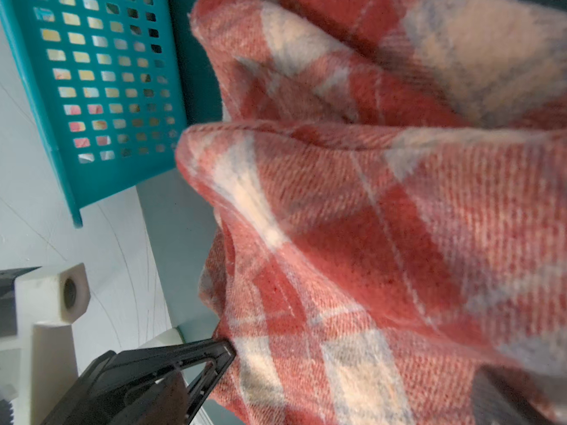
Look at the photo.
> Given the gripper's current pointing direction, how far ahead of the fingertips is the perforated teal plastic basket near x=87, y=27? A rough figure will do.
17 centimetres
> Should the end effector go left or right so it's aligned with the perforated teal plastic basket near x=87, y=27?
Left
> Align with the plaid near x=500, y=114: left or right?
Right
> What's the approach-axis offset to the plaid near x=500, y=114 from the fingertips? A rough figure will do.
3 centimetres
